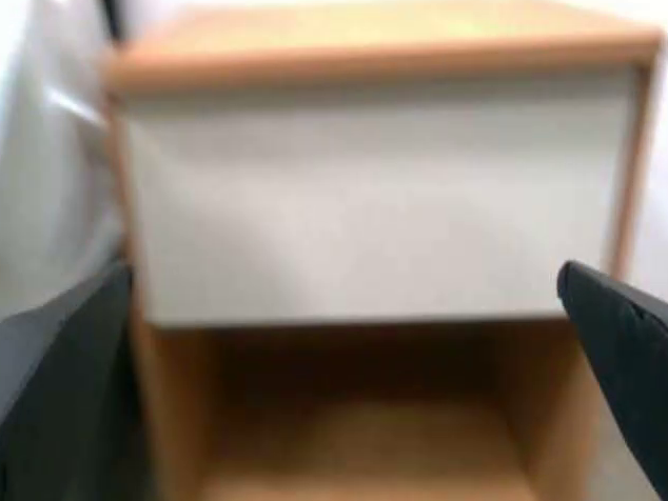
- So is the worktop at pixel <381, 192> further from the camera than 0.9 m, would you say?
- no
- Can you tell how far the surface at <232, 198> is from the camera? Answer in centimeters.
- 37.9 cm, roughly.
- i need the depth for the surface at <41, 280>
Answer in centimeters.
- Maybe 35.4 cm.
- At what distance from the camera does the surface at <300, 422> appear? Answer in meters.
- Around 0.634 m.
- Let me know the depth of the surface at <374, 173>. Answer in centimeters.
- It's roughly 37.3 cm from the lens.
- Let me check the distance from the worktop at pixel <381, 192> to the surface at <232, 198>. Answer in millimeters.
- Best guess: 110 mm.
